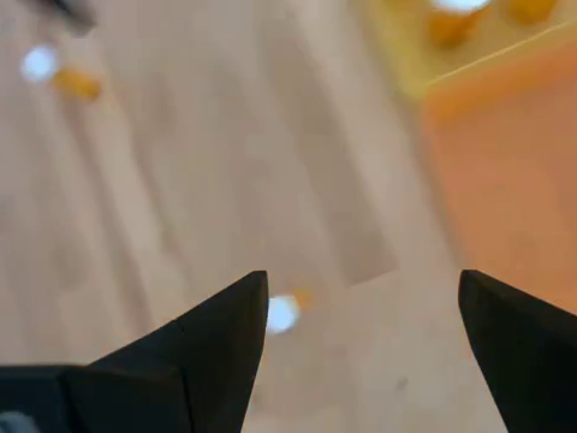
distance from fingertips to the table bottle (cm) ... 18.9
